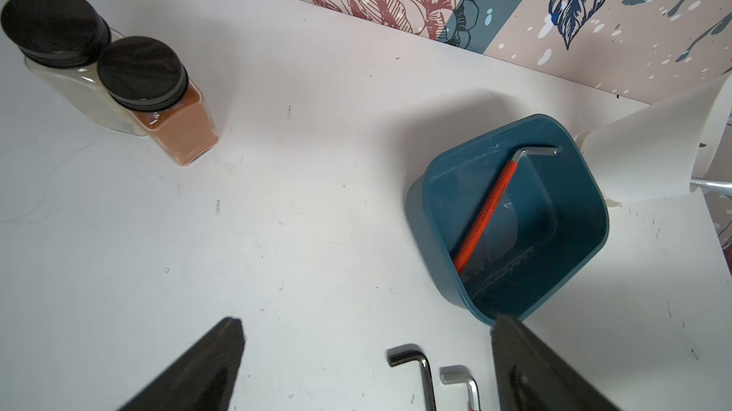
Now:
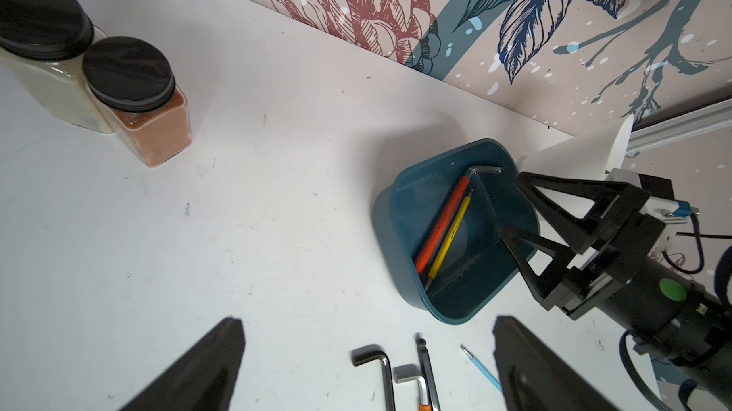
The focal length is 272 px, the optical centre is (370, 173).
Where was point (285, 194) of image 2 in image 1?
[313, 187]
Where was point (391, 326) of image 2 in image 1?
[430, 325]
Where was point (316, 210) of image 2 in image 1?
[345, 203]
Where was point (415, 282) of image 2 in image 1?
[453, 278]
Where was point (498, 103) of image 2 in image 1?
[552, 73]
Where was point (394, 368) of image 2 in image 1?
[439, 368]
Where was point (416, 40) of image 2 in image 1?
[449, 11]
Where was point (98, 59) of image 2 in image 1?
[112, 62]
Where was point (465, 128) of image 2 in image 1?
[512, 105]
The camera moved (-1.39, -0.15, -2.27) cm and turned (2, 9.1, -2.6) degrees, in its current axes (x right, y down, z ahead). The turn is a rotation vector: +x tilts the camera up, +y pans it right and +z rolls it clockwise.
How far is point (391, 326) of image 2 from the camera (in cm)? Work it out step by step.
In image 1: (430, 325)
Lens distortion: small, but non-square pixels can throw off triangulation
Depth by eye ~ 31.3 cm
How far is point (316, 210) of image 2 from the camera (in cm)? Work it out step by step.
In image 1: (345, 203)
Lens distortion: small
With the camera's turn undone = (345, 203) rotated by (-2, -9.1, 2.6) degrees = (299, 211)
Parallax in x = 299 - 316 = -17 px
Pixels from centre = 299 - 370 = -71 px
Depth = (focal length * move right - pixels from centre * move ahead) / parallax = (272 * (-1.39) - (-71) * (-2.27)) / (-17) = (-378.08 - 161.17) / (-17) = -539.25 / (-17) = 31.7 cm
